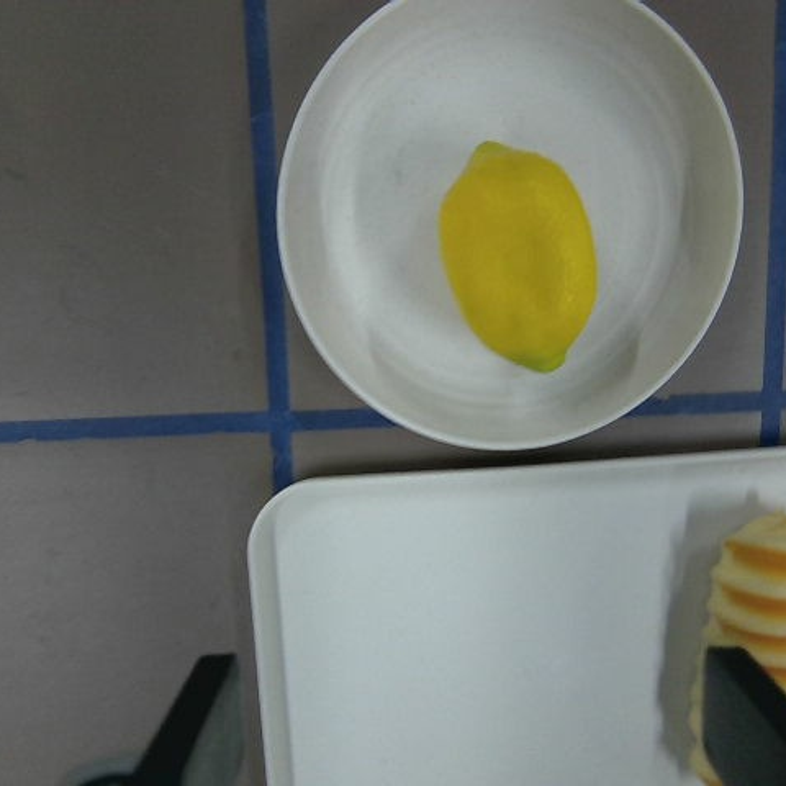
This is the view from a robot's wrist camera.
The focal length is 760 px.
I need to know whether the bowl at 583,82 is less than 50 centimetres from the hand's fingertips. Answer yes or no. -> yes
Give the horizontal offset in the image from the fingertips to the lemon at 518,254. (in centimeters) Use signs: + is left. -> -2.8
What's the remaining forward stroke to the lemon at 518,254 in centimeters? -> 14.1
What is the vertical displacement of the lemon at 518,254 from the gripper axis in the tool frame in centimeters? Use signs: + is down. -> -9.5
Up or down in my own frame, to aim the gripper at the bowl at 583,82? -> up
